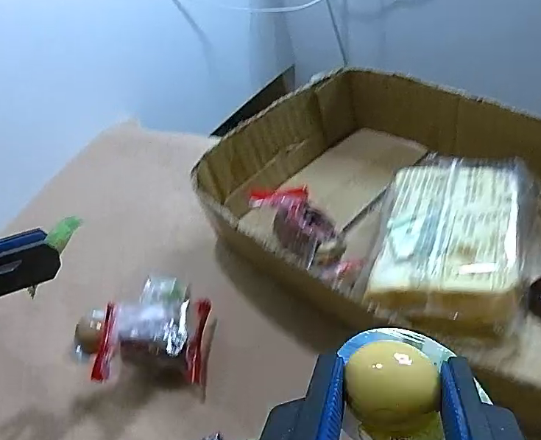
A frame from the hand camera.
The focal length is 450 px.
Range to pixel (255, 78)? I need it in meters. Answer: 0.791 metres
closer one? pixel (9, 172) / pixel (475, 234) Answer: pixel (475, 234)
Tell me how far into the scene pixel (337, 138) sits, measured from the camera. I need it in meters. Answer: 0.383 metres
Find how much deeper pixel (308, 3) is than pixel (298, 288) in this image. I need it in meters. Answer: 0.483 metres
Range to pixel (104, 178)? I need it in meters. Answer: 0.470 metres
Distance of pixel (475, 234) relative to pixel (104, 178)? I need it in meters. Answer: 0.385 metres
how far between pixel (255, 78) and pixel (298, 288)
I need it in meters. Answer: 0.607 metres
